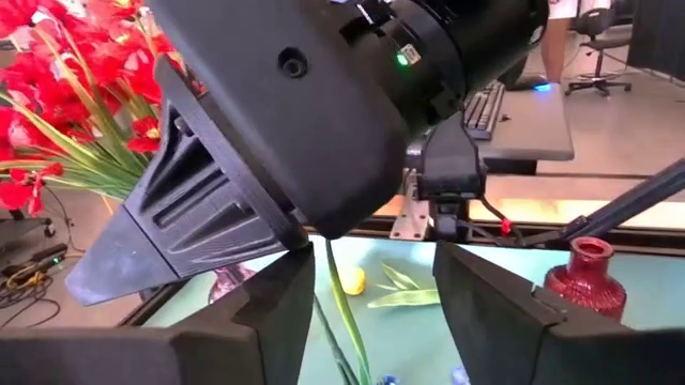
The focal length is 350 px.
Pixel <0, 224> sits 269.2cm from the camera.
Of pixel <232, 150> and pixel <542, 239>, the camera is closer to pixel <232, 150>.
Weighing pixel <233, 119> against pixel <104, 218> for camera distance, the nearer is pixel <233, 119>.
